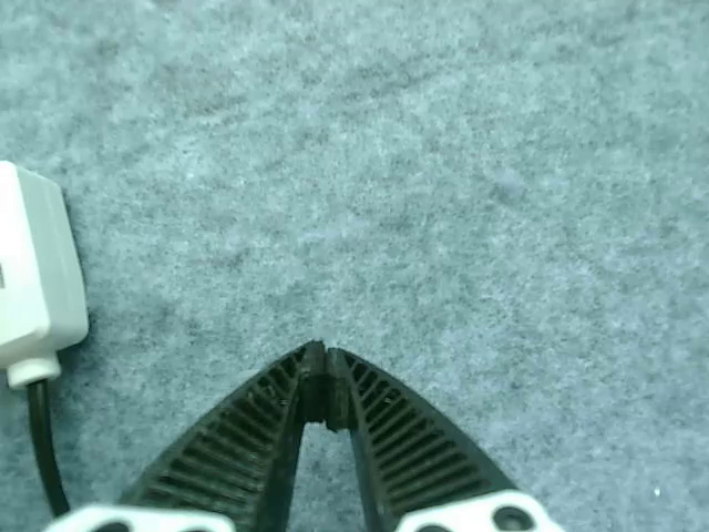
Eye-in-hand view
the point at [393, 20] camera range = 16.5 cm
nearer to lens (the point at [407, 419] / the point at [682, 446]) = the point at [407, 419]
depth of the point at [666, 350] = 14.6 cm
the point at [393, 20] to the point at [178, 408] straight line = 13.8 cm
lens-to-point at [597, 426] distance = 14.2 cm
est. distance the point at [60, 392] to the point at [597, 426] = 15.4 cm
the point at [666, 350] ↔ the point at [407, 419] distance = 9.3 cm
